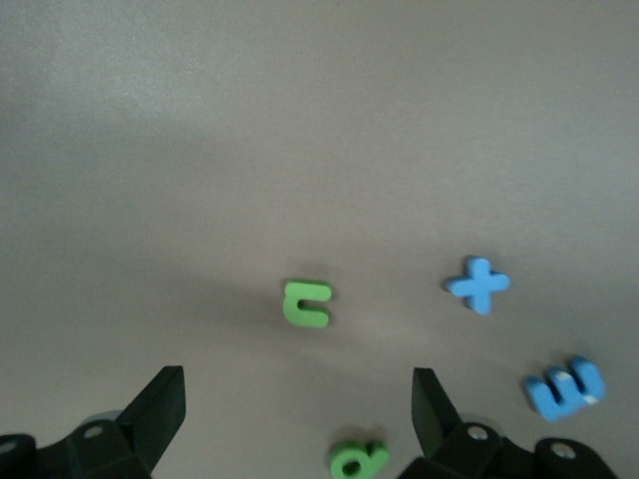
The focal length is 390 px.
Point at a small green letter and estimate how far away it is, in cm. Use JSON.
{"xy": [353, 459], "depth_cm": 22.0}
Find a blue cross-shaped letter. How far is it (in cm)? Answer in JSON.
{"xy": [475, 286], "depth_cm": 20.0}
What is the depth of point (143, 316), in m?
0.209
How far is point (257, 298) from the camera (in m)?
0.208
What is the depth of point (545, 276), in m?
0.206
